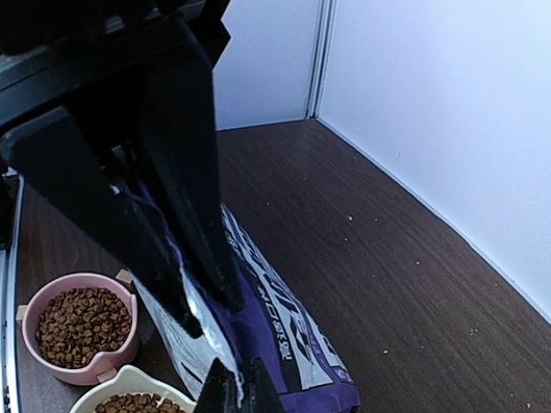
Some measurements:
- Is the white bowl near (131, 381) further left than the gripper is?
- Yes.
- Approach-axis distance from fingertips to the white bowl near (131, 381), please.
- 12.0 centimeters forward.
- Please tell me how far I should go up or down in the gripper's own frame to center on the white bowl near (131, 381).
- 19.3 centimeters down.
